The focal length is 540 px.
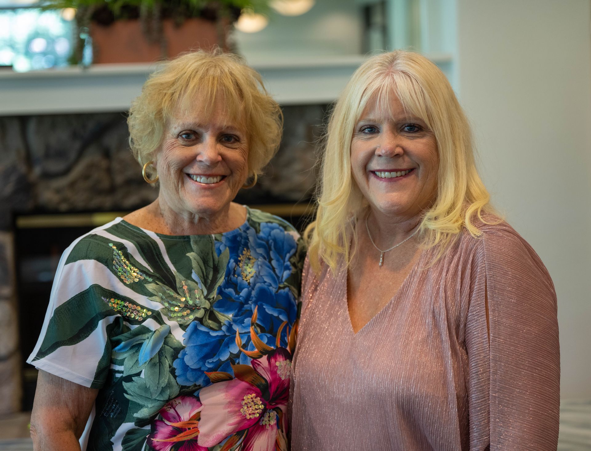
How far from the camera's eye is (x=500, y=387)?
3.48ft

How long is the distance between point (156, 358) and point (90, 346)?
14 cm

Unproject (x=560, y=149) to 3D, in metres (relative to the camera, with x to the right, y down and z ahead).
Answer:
(1.11, -0.32, 2.27)

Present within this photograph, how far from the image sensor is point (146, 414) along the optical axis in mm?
1139

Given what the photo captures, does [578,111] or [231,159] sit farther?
[578,111]

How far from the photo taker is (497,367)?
1062mm

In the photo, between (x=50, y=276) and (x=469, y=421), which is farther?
(x=50, y=276)

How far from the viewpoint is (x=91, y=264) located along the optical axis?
1154 mm

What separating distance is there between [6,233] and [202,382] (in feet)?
5.89

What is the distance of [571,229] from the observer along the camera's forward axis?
2.29 m

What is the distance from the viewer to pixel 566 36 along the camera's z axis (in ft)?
7.33

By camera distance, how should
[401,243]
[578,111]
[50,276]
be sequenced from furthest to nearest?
[50,276] → [578,111] → [401,243]

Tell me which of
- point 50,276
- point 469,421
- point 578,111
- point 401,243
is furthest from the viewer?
point 50,276

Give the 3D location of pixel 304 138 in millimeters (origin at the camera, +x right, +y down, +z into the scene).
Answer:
(43, -429, 2670)

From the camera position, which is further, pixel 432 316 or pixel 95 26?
pixel 95 26

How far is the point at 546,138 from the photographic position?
227cm

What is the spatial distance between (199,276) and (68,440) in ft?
1.42

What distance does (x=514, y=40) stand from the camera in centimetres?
224

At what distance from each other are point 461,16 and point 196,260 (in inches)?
65.4

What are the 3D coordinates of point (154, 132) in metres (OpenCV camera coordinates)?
(-0.33, -0.22, 1.26)

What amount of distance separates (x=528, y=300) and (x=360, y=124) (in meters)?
0.53

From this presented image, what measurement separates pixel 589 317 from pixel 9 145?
270cm

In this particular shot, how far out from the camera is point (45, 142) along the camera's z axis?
2.54 m
